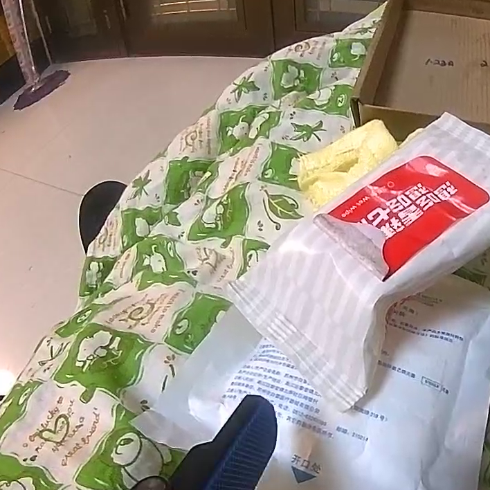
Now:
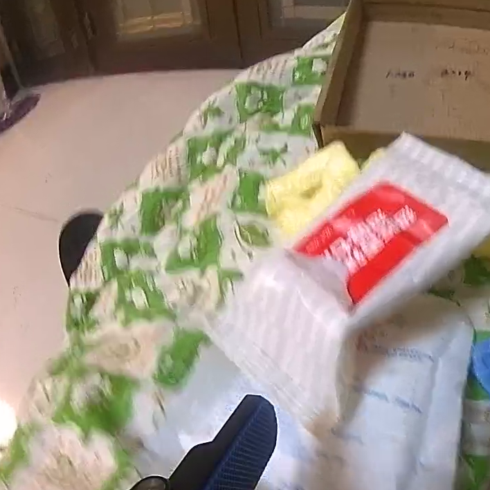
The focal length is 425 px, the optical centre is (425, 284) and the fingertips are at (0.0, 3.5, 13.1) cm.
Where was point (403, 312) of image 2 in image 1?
[434, 291]
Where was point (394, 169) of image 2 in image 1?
[435, 145]
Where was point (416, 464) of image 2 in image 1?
[440, 449]
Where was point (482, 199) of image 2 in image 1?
out of view
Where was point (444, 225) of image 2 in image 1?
[486, 201]
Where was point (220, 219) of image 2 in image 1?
[249, 189]
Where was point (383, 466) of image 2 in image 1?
[406, 448]
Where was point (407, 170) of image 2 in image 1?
[449, 147]
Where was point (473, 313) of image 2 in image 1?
out of view
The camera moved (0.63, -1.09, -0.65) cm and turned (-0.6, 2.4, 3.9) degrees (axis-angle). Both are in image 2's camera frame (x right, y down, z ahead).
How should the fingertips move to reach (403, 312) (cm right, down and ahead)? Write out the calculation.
Same point in image 1: (434, 291)
Lens distortion: small
With the camera's turn undone = (434, 291) rotated by (0.6, -2.4, -3.9) degrees = (417, 287)
Shift in y = 287 - 312 = -25 px
Pixels from centre = 287 - 284 = 3 px
Depth = (focal length × move down - pixels from centre × move ahead) / shift = (425 × (-1.09) - 3 × (-0.65)) / (-25) = (-463.25 - (-1.95)) / (-25) = -461.3 / (-25) = 18.5 cm
Right of the camera = (x - centre x) × depth / focal length = (403 - 425) × 18.5 / 425 = -1.0 cm
Down from the camera = (y - centre y) × depth / focal length = (312 - 284) × 18.5 / 425 = 1.2 cm
From the fingertips = (right, down, depth) - fingertips = (-1.0, 1.2, 18.5) - (0.0, 3.5, 13.1) = (-1.0, -2.3, 5.4) cm
Between the fingers? no
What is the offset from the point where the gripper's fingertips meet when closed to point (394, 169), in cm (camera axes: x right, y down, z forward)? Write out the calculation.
Same point in image 1: (435, 145)
Lens distortion: small
With the camera's turn undone = (435, 145) rotated by (0.6, -2.4, -3.9) degrees = (408, 140)
Shift in y = 140 - 169 = -29 px
Pixels from centre = 140 - 284 = -144 px
Depth = (focal length × move down - pixels from centre × move ahead) / shift = (425 × (-1.09) - (-144) × (-0.65)) / (-29) = (-463.25 - 93.6) / (-29) = -556.85 / (-29) = 19.2 cm
Right of the camera = (x - centre x) × depth / focal length = (394 - 425) × 19.2 / 425 = -1.4 cm
Down from the camera = (y - centre y) × depth / focal length = (169 - 284) × 19.2 / 425 = -5.2 cm
From the fingertips = (right, down, depth) - fingertips = (-1.4, -5.2, 19.2) - (0.0, 3.5, 13.1) = (-1.4, -8.7, 6.1) cm
Between the fingers? no
